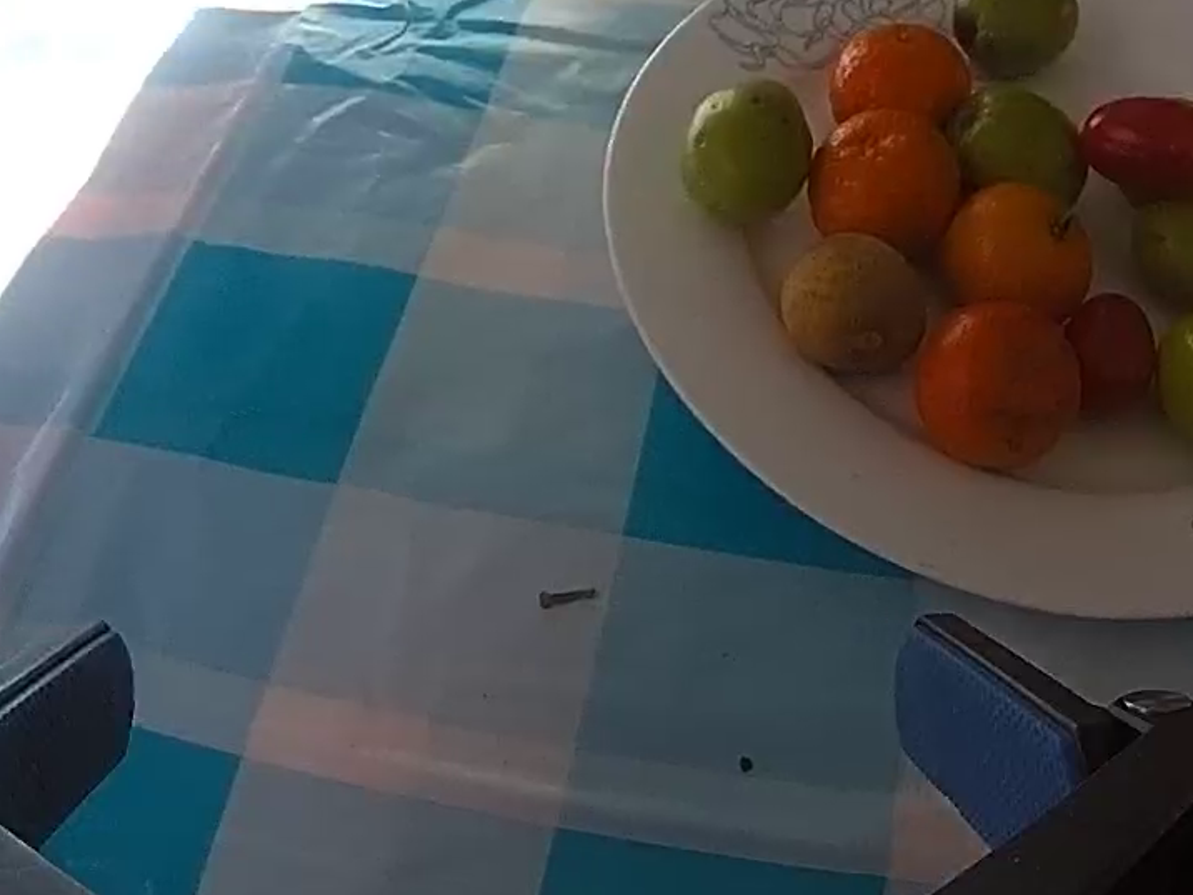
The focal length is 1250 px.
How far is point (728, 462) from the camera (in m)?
0.238
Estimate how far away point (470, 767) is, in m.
0.203
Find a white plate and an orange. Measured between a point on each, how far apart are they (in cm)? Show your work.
White plate: at (1120, 522), depth ≈ 21.0 cm
Orange: at (1000, 372), depth ≈ 21.4 cm
Gap in the image plane ≈ 3.7 cm
Depth gap = 21.4 − 21.0 = 0.4 cm
Total distance = √(gap in the image plane² + depth gap²) = √(3.7² + 0.4²) = 3.7 cm
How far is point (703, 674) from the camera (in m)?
0.211
